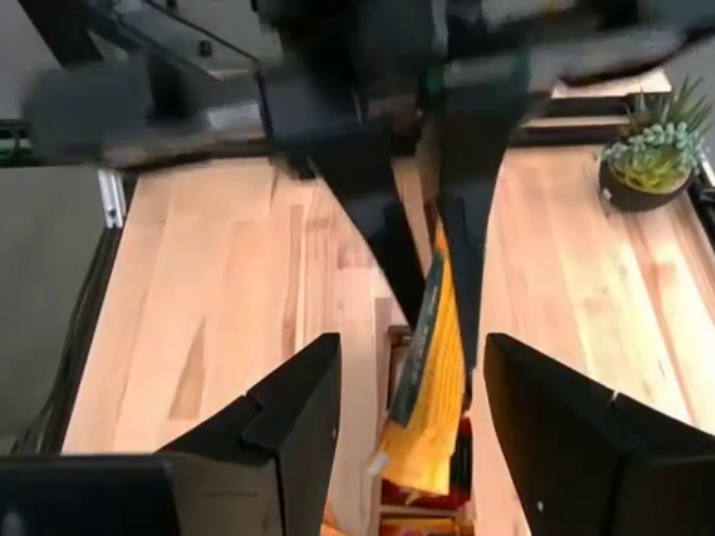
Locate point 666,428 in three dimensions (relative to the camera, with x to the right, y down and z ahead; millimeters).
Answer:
(41, 21, 62)

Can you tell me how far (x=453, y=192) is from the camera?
0.436 feet

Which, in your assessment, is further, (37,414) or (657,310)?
(657,310)

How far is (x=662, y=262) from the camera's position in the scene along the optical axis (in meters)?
0.550

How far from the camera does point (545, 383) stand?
76mm

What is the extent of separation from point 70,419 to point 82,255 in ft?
0.762

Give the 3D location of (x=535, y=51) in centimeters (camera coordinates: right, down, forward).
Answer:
(4.9, -6.0, 13.1)

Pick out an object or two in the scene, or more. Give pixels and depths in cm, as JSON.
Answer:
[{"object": "small potted plant", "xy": [654, 157], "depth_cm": 52.5}]

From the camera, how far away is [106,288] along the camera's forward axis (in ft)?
1.902

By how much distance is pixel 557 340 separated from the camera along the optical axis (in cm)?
51.2

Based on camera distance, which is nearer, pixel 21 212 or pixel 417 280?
pixel 417 280

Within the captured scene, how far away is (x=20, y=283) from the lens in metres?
1.595

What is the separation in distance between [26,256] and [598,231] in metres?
1.762

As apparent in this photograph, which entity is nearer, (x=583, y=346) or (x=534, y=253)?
(x=583, y=346)

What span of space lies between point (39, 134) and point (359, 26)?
8.2 cm

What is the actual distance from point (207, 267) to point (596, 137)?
0.538 m

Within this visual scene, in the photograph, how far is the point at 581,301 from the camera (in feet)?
1.748

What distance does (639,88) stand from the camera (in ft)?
2.188
